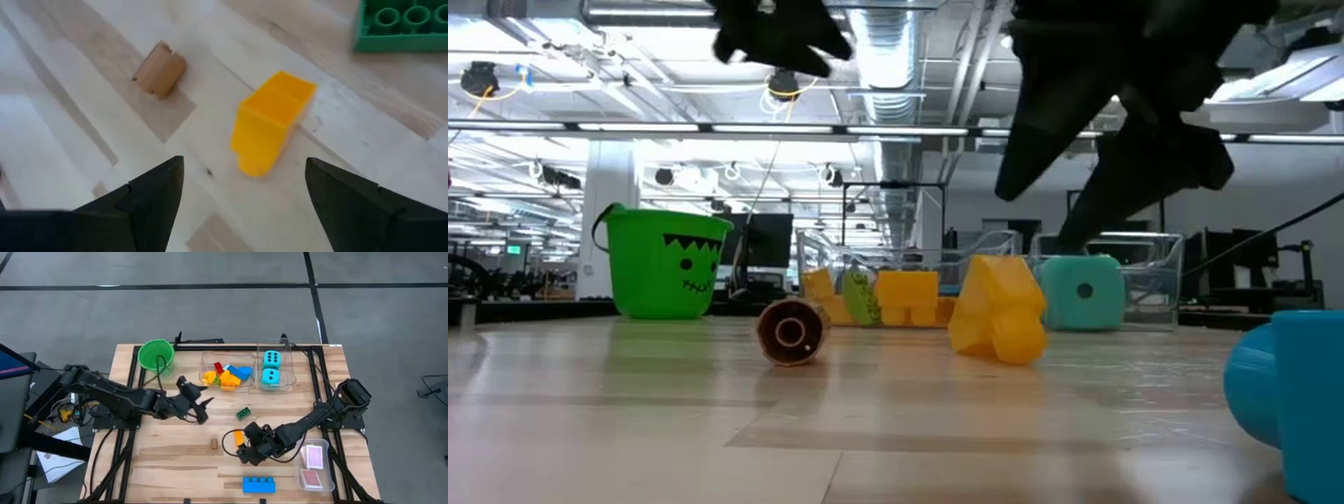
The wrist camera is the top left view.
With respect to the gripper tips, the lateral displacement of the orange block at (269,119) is 1.7 centimetres to the right.
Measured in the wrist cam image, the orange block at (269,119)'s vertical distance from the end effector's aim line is 1.2 centimetres up.
